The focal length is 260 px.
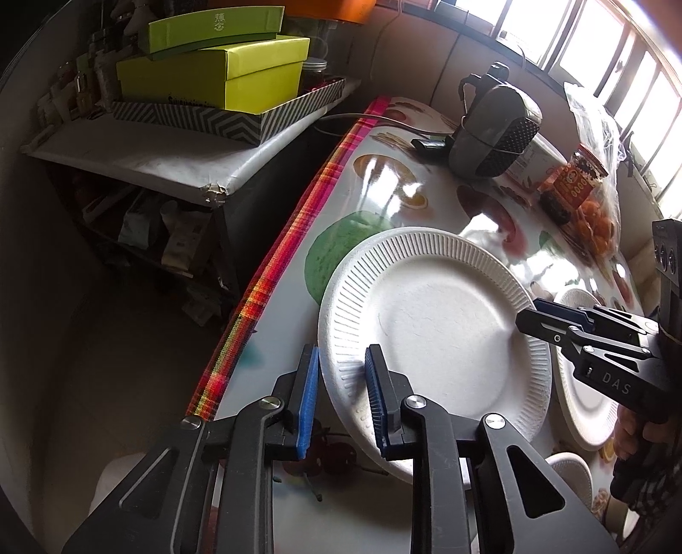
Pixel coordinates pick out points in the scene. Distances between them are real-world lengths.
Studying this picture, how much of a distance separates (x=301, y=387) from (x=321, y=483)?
6.4cm

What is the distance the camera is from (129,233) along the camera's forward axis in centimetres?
40.0

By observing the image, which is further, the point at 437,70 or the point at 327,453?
the point at 437,70

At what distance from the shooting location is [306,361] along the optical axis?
104mm

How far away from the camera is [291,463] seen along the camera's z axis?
10.5 cm

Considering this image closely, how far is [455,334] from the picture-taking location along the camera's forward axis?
0.508ft

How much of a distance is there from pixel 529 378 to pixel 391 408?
0.139 metres

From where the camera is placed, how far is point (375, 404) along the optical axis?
3.23 inches

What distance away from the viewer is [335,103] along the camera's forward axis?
0.353m

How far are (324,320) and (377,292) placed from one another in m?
0.040

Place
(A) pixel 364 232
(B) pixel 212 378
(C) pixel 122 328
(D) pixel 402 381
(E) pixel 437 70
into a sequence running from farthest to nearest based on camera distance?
(C) pixel 122 328
(E) pixel 437 70
(A) pixel 364 232
(B) pixel 212 378
(D) pixel 402 381

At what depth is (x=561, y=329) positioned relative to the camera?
129 mm

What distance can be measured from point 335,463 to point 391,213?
179 mm

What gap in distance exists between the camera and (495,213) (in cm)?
25.0

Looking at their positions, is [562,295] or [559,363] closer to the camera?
[559,363]

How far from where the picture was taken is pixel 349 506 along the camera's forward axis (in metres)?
0.097

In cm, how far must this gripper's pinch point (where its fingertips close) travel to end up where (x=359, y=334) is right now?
1.5

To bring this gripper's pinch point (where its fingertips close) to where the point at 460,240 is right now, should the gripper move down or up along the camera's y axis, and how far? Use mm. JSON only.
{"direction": "up", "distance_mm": 69}

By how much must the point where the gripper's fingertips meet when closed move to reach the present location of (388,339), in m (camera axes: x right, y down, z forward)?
(0.028, -0.005, 0.012)

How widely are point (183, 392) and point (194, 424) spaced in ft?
2.279

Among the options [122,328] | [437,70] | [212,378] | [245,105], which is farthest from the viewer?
[122,328]

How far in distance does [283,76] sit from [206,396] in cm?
33.9

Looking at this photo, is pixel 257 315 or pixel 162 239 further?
pixel 162 239

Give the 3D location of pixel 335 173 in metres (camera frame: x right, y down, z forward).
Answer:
(-0.004, -0.099, 0.217)

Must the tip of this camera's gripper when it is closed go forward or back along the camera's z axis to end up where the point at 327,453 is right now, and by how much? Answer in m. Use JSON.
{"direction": "back", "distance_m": 0.020}

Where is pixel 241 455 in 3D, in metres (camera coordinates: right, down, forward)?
(-0.025, 0.043, 0.053)

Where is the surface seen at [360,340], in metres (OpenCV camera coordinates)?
(0.011, 0.028, 0.133)
